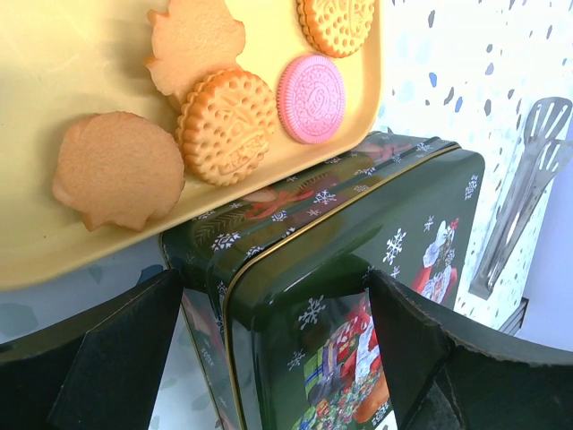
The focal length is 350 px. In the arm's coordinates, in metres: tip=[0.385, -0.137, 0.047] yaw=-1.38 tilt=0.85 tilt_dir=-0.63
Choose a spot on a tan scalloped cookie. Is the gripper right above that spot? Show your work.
Tan scalloped cookie: pixel (120, 176)
Going straight down, the gripper lands at: (272, 275)
Error right in the picture ~ -0.051 m
Error up in the picture ~ 0.047 m
Picture right, in the arm's axes = (cos(yaw), sin(yaw)) = (cos(-1.38), sin(-1.38)) = (0.190, -0.982)
Picture up, in the arm's axes = (-sin(yaw), cos(yaw)) = (0.982, 0.190)
Move = error right * picture right + error up * picture up = -0.051 * (0.190, -0.982) + 0.047 * (0.982, 0.190) = (0.036, 0.059) m
Goal = tip + move = (0.385, -0.137) + (0.036, 0.059) = (0.421, -0.078) m
Distance to move = sqrt(0.036**2 + 0.059**2) = 0.069 m
Lined up (within 0.02 m)? 0.069 >= 0.02, so no
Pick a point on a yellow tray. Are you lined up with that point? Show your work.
Yellow tray: pixel (72, 54)
Going straight down, the gripper lands at: (272, 275)
Error right in the picture ~ -0.056 m
Error up in the picture ~ 0.084 m
Picture right, in the arm's axes = (cos(yaw), sin(yaw)) = (cos(-1.38), sin(-1.38)) = (0.190, -0.982)
Picture up, in the arm's axes = (-sin(yaw), cos(yaw)) = (0.982, 0.190)
Move = error right * picture right + error up * picture up = -0.056 * (0.190, -0.982) + 0.084 * (0.982, 0.190) = (0.072, 0.071) m
Goal = tip + move = (0.385, -0.137) + (0.072, 0.071) = (0.457, -0.066) m
Distance to move = sqrt(0.072**2 + 0.071**2) = 0.101 m
Lined up (within 0.02 m)? 0.101 >= 0.02, so no
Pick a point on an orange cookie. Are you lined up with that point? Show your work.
Orange cookie: pixel (227, 120)
Going straight down, the gripper lands at: (272, 275)
Error right in the picture ~ -0.011 m
Error up in the picture ~ 0.063 m
Picture right, in the arm's axes = (cos(yaw), sin(yaw)) = (cos(-1.38), sin(-1.38)) = (0.190, -0.982)
Picture up, in the arm's axes = (-sin(yaw), cos(yaw)) = (0.982, 0.190)
Move = error right * picture right + error up * picture up = -0.011 * (0.190, -0.982) + 0.063 * (0.982, 0.190) = (0.060, 0.023) m
Goal = tip + move = (0.385, -0.137) + (0.060, 0.023) = (0.445, -0.114) m
Distance to move = sqrt(0.060**2 + 0.023**2) = 0.064 m
Lined up (within 0.02 m)? 0.064 >= 0.02, so no
